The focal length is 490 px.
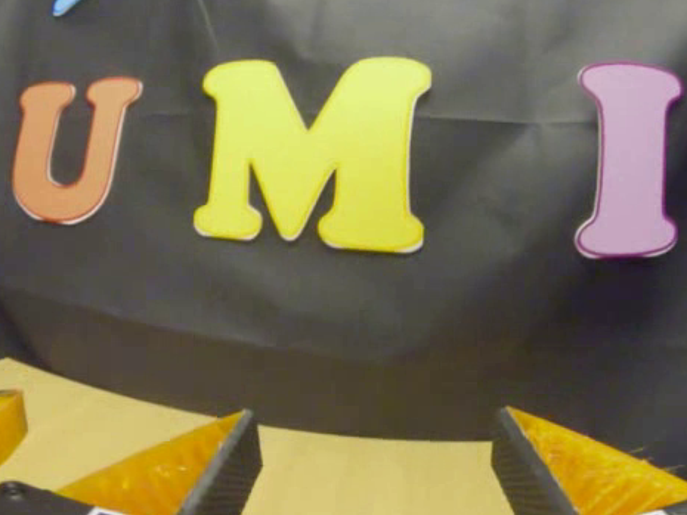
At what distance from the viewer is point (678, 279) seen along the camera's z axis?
57.7 cm

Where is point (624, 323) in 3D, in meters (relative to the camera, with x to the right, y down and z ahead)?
(0.395, 0.110, 0.603)

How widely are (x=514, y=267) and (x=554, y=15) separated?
416mm

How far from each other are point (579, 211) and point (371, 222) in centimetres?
28.2

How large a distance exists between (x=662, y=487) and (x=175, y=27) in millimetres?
852

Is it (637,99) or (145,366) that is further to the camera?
(145,366)

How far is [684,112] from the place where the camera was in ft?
1.78

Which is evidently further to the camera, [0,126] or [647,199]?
[0,126]

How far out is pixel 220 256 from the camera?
702mm

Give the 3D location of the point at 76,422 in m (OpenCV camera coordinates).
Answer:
(-0.432, 0.302, 0.653)

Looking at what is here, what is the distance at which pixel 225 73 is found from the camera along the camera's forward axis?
0.67m

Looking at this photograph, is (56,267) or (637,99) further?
(56,267)

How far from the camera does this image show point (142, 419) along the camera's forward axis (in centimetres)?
69.9

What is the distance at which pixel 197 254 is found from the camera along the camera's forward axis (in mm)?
710

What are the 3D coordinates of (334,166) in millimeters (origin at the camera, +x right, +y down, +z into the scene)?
(-12, -142, 653)

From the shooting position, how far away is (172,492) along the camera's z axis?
0.328 feet

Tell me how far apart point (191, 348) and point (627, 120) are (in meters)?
0.75

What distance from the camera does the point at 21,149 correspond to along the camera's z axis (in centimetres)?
70.0

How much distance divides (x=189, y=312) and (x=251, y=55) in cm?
44.9

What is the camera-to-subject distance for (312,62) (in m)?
0.64

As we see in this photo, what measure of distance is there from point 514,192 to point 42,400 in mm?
859
